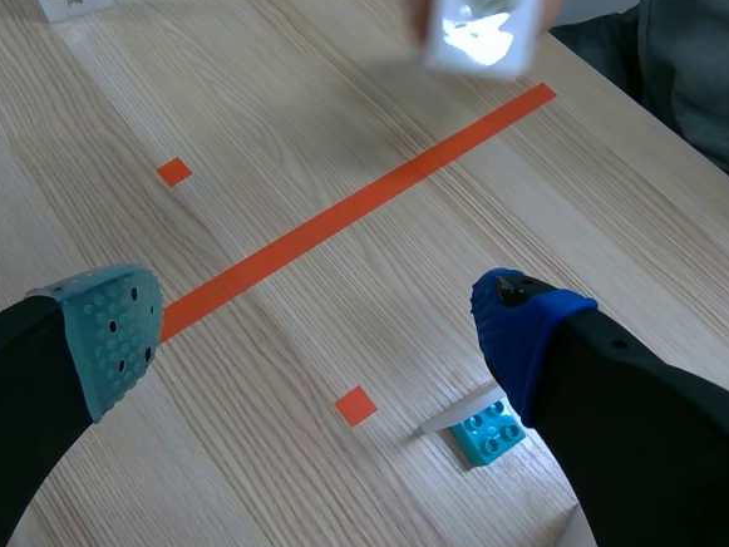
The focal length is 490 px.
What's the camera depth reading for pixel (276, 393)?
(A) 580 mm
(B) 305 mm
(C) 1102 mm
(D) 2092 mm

B

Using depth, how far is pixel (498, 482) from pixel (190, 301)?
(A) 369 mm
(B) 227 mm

B

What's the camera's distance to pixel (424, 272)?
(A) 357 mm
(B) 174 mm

A

